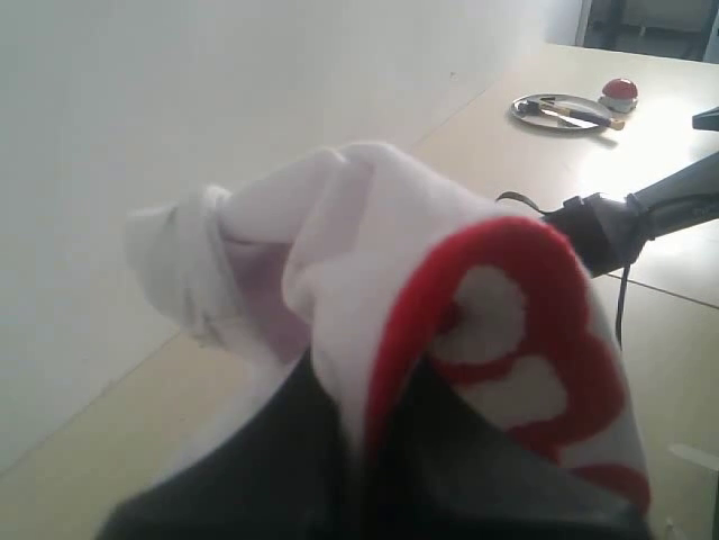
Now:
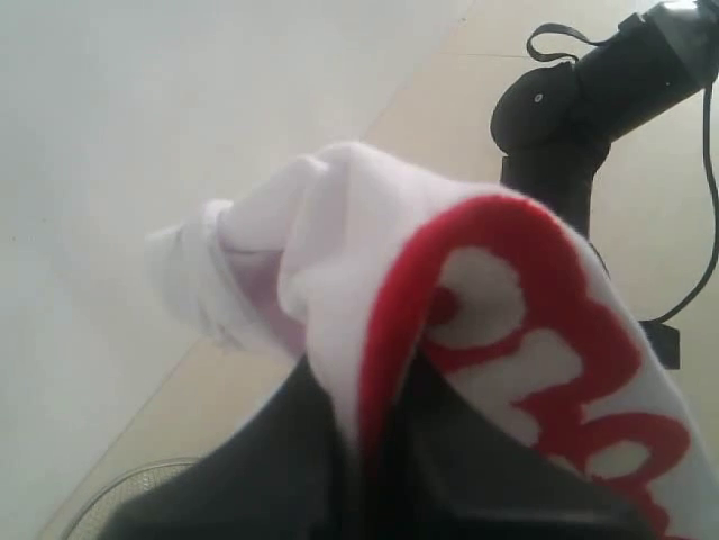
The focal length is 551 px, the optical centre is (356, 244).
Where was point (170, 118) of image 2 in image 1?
[70, 211]
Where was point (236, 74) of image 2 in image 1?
[150, 182]
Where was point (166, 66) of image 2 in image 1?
[81, 163]
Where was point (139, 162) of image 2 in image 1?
[25, 248]
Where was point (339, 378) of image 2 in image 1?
moved
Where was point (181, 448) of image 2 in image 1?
out of view
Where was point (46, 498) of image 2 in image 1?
out of view
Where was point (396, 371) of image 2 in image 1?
on the gripper
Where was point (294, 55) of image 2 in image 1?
[212, 176]
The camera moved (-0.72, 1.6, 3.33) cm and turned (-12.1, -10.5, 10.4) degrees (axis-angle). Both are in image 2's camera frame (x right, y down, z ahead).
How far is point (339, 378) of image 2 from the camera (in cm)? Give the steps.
In image 1: it moved, so can't triangulate
Estimated depth ≈ 9.7 cm
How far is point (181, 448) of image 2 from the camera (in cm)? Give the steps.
In image 1: out of view, so can't triangulate
Estimated depth ≈ 62.8 cm
